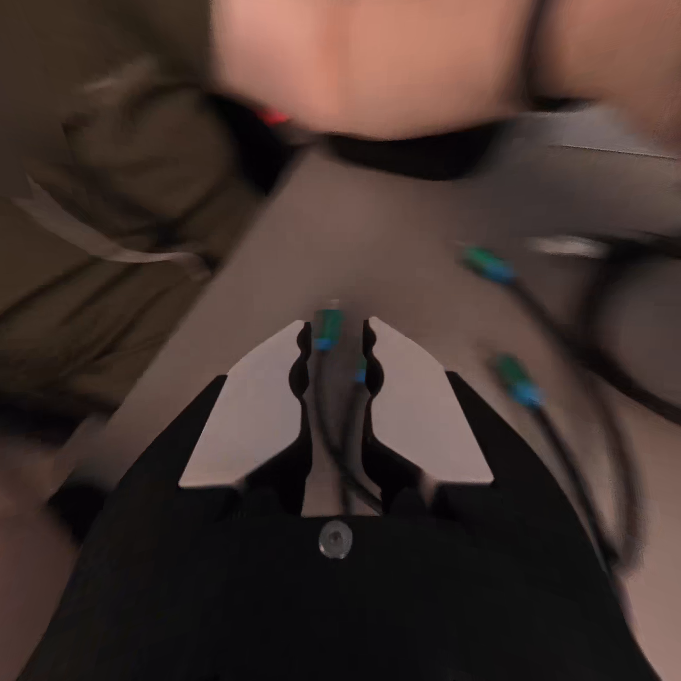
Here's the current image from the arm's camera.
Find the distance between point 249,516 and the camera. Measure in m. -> 0.057 metres
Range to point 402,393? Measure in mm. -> 87 millimetres
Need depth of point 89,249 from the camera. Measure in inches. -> 9.4 inches
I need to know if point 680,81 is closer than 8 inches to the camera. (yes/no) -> yes
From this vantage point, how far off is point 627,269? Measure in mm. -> 204 millimetres
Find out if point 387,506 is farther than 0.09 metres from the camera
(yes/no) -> yes
